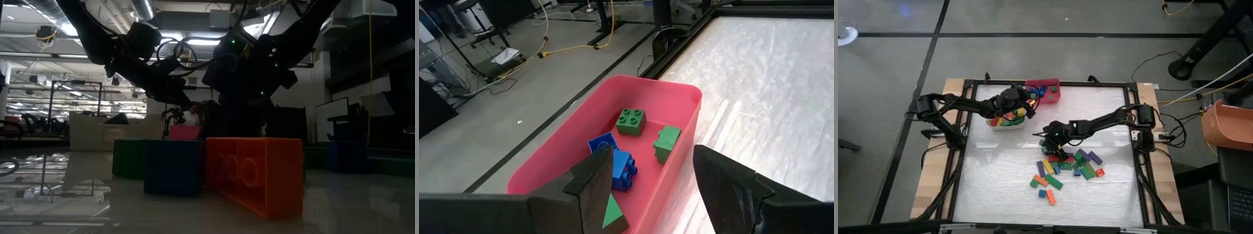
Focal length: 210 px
Ranking the red bin at <678, 91> and the point at <442, 129> by distance from the camera, which comes out farther?

The point at <442, 129>

Say which is more distant from the camera: the point at <726, 59> or the point at <650, 53>.

The point at <650, 53>

am i right that the point at <534, 61> is further from camera than the point at <807, 17>
Reply YES or NO.

YES

Compute the norm of the vector from the point at <807, 17> to the red bin at <678, 91>. Give it in meters.

0.39 metres

Please compare the point at <623, 195> and the point at <560, 95> and say which is nearer to the camera.

The point at <623, 195>

